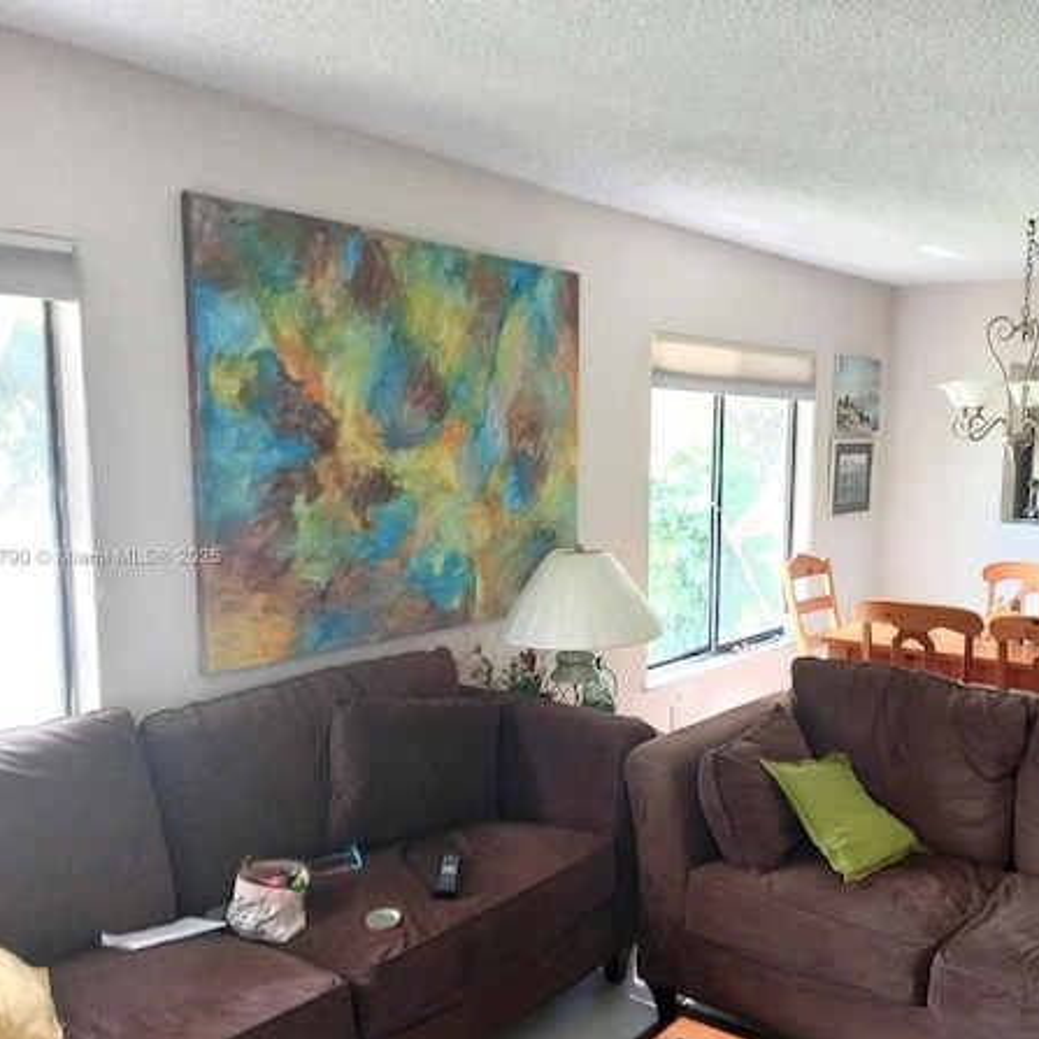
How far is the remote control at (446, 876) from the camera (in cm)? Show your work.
Edge pixels: (452, 853), (444, 899)
True span across the line of sight ~ 11.1 cm
Span in the image = sqrt((452 - 444)**2 + (899 - 853)**2) = 47 px
Focal length ~ 1030 px
Distance from the camera = focal length * true span / span in the image = 1030 * 11.1 / 47 = 243.3 cm
